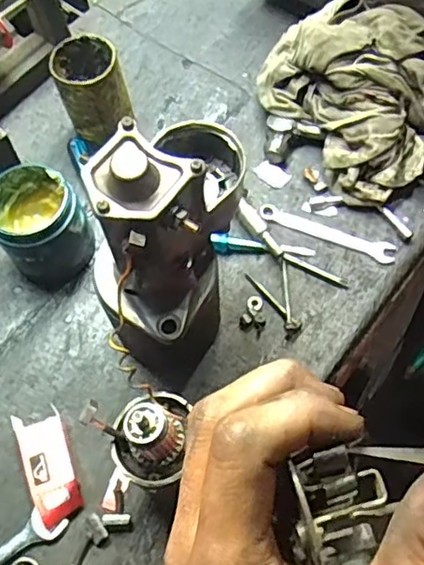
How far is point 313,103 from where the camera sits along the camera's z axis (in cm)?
69.8

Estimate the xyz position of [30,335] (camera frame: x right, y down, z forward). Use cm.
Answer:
(-19.7, 5.7, 64.9)

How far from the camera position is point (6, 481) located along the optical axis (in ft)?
1.935

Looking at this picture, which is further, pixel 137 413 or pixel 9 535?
pixel 9 535

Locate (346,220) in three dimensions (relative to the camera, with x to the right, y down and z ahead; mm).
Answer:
(155, -71, 682)

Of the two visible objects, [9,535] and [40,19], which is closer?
[9,535]

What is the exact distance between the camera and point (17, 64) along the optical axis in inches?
30.69

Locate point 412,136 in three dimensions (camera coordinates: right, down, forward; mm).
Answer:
(226, -164, 661)

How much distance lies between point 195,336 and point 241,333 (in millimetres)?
55

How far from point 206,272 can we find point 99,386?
0.624 ft

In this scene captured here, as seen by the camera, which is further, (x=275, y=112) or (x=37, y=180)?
(x=275, y=112)

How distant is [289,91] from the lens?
712mm

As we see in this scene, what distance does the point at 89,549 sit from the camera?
0.557 m

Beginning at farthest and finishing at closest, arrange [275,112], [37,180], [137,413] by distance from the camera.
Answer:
[275,112] → [37,180] → [137,413]

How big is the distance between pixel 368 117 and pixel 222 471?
550mm

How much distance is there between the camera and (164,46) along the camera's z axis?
84.2cm

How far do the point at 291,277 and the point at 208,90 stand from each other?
294 mm

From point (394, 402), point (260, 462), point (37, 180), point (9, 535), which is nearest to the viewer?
point (260, 462)

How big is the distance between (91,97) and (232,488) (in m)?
0.579

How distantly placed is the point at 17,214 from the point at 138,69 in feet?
0.963

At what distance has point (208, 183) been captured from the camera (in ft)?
1.687

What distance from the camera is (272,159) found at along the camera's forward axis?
2.347ft

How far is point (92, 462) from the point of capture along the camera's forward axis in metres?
0.594
